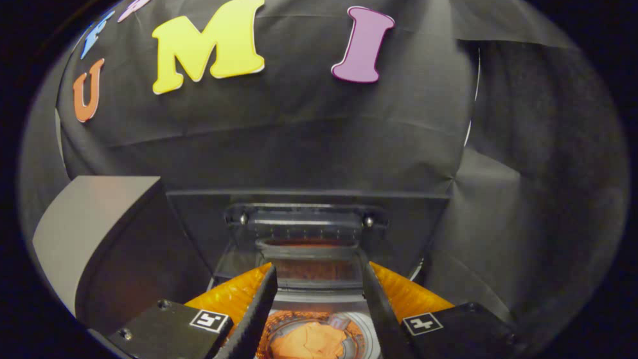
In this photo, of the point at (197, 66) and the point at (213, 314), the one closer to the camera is the point at (213, 314).
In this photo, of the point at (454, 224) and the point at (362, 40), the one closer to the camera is the point at (362, 40).
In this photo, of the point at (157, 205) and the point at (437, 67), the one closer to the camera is the point at (157, 205).
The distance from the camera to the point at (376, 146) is 24.0 inches.
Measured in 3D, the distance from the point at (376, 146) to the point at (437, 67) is 13.8 inches.
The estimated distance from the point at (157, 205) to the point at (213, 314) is 11.1 inches.
